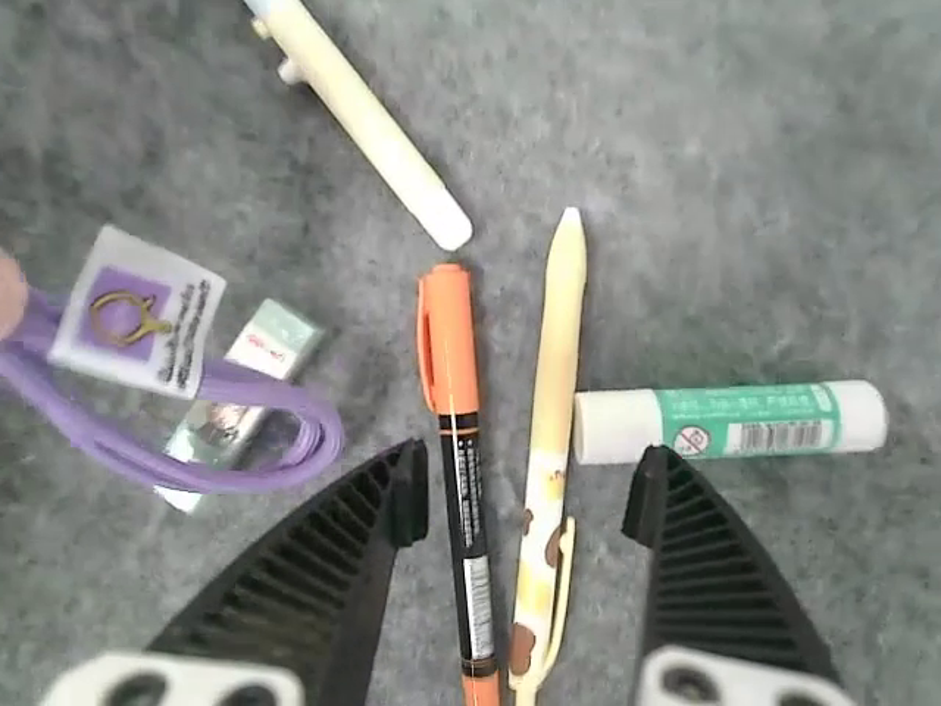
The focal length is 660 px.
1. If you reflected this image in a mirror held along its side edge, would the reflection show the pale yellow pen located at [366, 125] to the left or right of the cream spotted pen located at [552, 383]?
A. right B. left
A. right
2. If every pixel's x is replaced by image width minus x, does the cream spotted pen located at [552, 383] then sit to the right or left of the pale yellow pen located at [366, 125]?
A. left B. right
A. left
